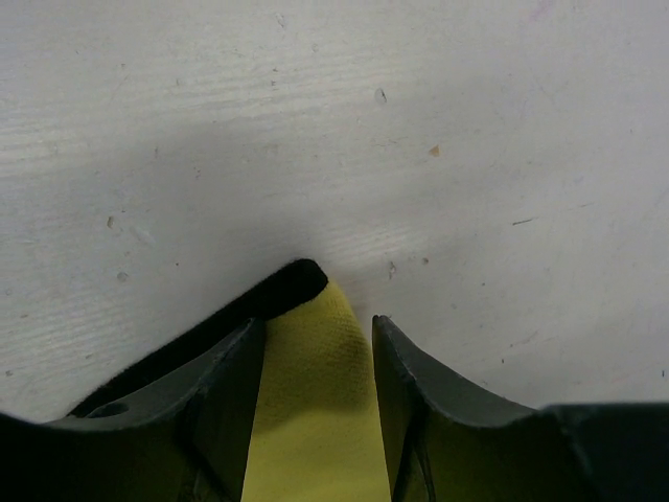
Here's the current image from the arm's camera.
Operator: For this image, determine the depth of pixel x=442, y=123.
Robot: About 0.155 m
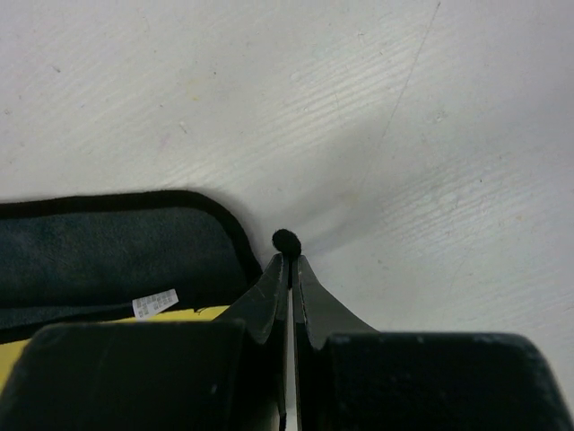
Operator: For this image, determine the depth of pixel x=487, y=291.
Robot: About 0.191 m
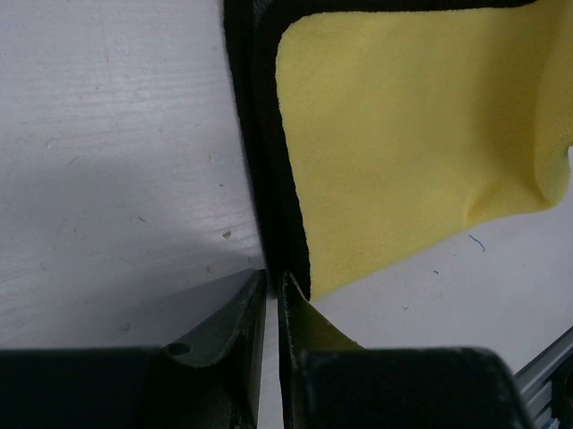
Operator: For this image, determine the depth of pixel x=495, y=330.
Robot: About 0.266 m
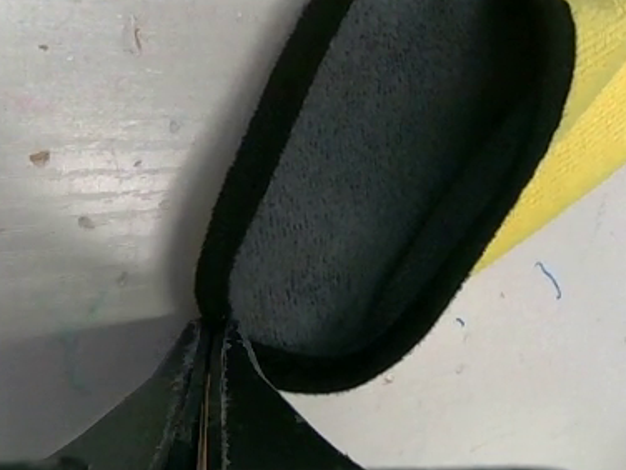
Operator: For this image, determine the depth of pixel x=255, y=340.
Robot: About 0.159 m
